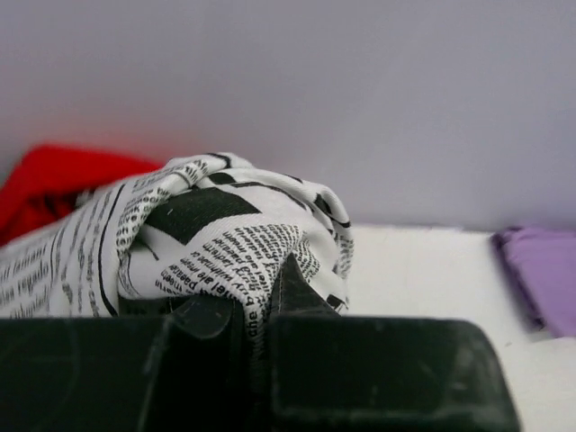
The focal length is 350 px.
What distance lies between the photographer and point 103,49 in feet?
0.88

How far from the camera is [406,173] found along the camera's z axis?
0.50 m

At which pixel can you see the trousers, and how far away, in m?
[207, 234], 0.115 m

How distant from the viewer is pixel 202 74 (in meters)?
0.30

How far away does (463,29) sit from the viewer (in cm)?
30.9

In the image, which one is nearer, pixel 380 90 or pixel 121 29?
pixel 121 29

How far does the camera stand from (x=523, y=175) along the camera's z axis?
1.849 feet

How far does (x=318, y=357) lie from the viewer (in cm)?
3.2

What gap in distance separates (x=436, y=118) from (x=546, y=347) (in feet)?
1.81

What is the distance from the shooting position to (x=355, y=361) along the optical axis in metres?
0.03

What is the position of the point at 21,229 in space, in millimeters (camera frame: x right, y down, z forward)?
(-250, 10, 335)

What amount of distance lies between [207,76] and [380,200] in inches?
13.75

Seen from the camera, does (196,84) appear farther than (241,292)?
Yes

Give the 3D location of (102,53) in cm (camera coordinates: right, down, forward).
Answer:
(-13.9, -12.9, 27.2)

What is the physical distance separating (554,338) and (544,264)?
0.497 ft

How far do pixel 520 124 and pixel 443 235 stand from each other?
0.32 meters

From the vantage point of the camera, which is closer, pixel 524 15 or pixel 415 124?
pixel 524 15

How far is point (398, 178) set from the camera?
1.684ft
